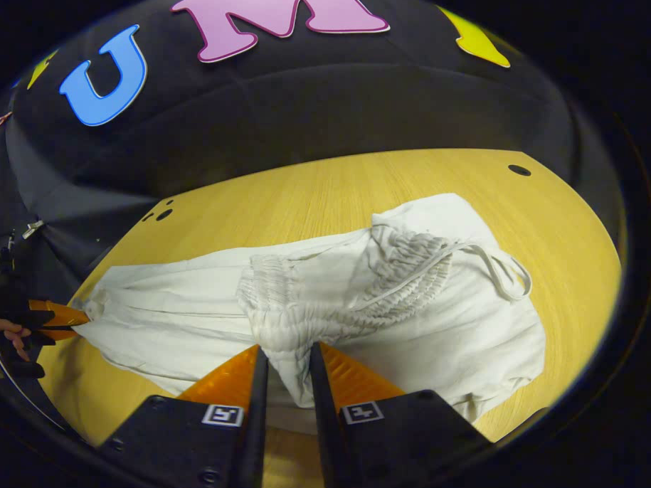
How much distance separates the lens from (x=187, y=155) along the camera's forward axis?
0.42m

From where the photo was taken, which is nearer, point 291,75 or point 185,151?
point 291,75

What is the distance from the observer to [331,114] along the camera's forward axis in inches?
14.41

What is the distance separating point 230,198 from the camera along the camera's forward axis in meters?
0.41

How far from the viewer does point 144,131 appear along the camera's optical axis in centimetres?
33.8

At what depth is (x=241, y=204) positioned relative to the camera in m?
0.38

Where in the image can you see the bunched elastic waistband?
(325,314)

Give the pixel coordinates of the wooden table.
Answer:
[368,178]

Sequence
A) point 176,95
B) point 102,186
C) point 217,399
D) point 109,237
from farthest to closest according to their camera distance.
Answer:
1. point 109,237
2. point 102,186
3. point 176,95
4. point 217,399

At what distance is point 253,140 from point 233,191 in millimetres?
130

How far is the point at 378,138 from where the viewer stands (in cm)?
40.8

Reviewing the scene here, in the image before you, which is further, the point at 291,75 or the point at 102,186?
the point at 102,186

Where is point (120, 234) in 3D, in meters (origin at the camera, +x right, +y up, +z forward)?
(-0.687, 0.043, 0.546)

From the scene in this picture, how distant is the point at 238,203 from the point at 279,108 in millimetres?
220

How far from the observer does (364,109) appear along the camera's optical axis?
35.5cm

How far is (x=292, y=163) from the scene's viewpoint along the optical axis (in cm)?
46.6

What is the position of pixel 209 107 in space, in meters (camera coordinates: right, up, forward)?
(-0.210, 0.310, 0.329)

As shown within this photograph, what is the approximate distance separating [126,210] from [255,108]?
0.54 m

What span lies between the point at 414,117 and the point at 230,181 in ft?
1.44
